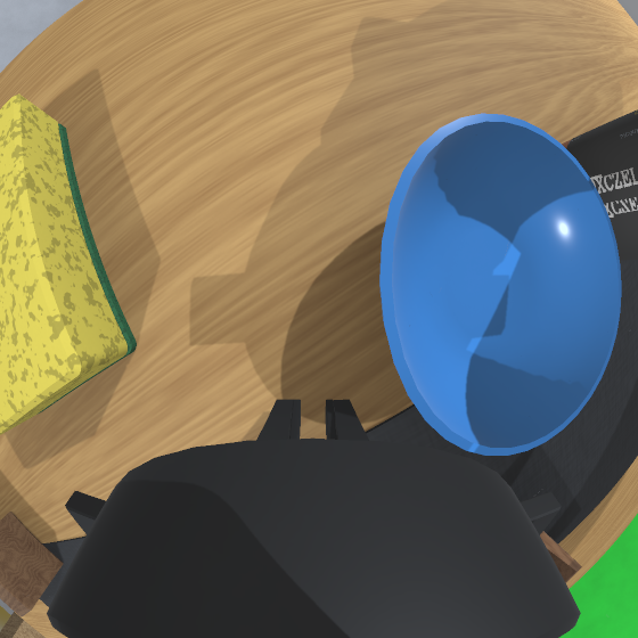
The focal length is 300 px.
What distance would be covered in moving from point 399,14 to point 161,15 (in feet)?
0.402

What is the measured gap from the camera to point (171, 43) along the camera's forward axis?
8.5cm

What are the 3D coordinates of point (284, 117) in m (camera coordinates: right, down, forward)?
(-0.013, -0.076, 0.096)

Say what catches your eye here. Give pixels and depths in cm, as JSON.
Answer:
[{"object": "sponge", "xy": [48, 272], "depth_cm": 6.0}, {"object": "bowl", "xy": [498, 284], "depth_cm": 10.4}]

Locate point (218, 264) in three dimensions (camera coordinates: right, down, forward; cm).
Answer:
(-3.5, -1.9, 9.9)

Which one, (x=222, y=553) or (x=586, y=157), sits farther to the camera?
(x=586, y=157)

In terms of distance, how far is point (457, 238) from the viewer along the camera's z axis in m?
0.101

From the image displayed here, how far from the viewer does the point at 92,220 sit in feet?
0.299

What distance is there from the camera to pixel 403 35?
0.096m

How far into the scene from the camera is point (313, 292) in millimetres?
103

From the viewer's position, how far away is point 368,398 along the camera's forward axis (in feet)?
0.356

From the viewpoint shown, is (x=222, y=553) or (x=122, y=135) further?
(x=122, y=135)

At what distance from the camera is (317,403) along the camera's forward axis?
107 millimetres

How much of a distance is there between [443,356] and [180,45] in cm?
17.5

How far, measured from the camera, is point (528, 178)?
9.0 cm

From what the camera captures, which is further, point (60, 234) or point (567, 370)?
point (567, 370)

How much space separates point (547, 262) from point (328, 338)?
102 mm

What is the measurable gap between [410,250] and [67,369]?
10.8 centimetres
